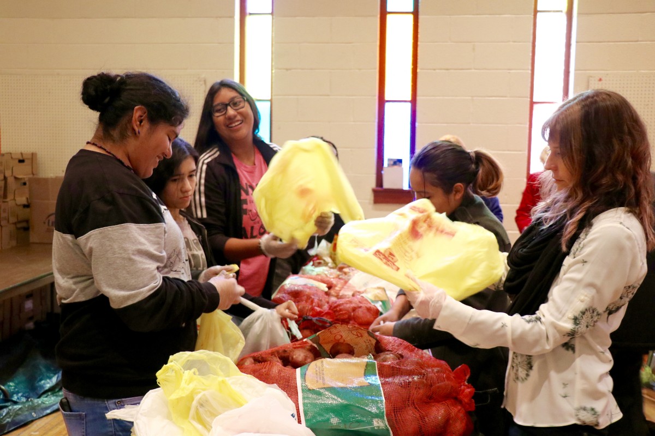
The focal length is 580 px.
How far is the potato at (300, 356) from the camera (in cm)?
163.5
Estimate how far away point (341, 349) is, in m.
1.651
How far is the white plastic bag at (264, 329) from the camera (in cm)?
184.3
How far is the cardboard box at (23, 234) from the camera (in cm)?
430.1
